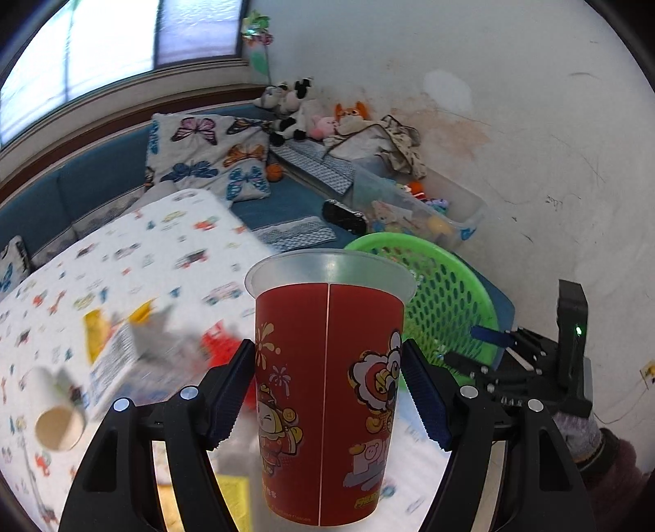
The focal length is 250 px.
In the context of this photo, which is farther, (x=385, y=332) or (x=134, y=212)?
(x=134, y=212)

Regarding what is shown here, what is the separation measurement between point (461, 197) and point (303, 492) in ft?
3.205

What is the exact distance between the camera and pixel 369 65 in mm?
792

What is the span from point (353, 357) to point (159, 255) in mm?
369

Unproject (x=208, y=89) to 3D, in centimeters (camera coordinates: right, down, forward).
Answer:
(-78.1, -124.9, 117.5)

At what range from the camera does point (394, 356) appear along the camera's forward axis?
9.7 centimetres

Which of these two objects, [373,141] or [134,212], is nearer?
[134,212]

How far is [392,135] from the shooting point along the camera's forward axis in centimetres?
80.5

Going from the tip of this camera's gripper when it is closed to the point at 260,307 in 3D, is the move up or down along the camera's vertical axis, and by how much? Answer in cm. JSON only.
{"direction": "up", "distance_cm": 2.2}

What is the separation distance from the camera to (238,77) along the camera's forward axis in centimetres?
137.0

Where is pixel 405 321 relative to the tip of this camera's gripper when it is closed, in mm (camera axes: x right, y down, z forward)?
(168, 57, 385)

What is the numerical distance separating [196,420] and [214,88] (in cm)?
188.6

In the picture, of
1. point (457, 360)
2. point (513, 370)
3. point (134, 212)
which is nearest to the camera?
point (513, 370)

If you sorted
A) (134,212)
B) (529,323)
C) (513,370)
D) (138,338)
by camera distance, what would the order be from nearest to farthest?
(138,338), (513,370), (134,212), (529,323)

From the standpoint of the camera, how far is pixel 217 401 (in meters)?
0.069

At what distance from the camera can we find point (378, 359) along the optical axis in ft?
0.295

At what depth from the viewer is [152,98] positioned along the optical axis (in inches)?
41.34

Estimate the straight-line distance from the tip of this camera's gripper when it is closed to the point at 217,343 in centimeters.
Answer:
13.0

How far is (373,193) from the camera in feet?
2.579

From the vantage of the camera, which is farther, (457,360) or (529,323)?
(529,323)

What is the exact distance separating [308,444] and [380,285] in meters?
0.068

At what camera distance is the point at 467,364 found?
0.668ft

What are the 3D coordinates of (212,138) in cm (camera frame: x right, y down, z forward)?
(-49.8, -61.2, 89.7)

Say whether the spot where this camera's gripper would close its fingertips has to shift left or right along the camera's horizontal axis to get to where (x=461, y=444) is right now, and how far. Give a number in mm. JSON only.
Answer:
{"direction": "right", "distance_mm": 36}

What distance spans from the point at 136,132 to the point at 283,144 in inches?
29.17

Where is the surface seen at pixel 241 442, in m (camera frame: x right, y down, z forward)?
(-0.079, 0.153, 0.189)

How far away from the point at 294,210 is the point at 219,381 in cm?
96.4
